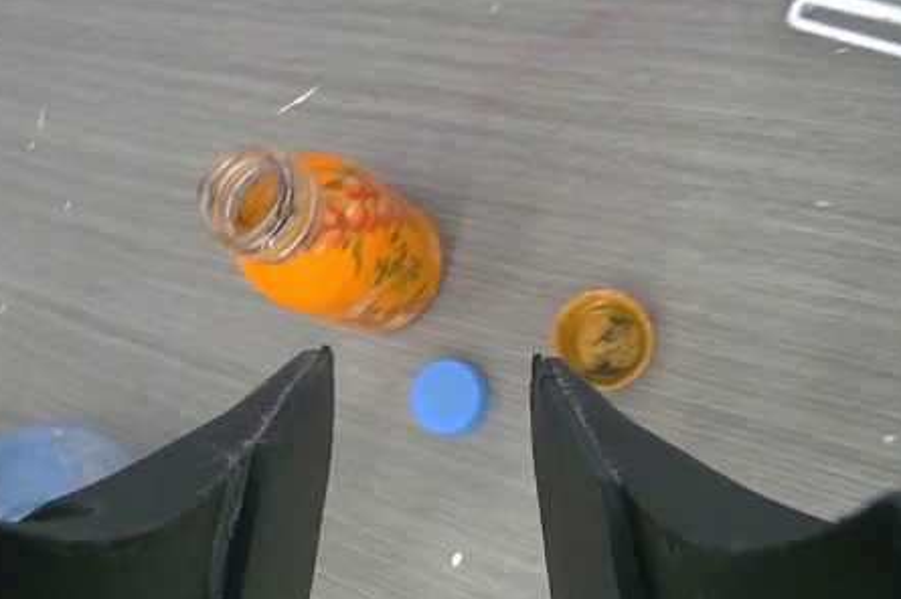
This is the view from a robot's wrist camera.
the bottle @ (x=339, y=249) camera distance - 11.4 inches
TCP lateral offset to the bottle @ (x=339, y=249) - Left by 1.4 inches
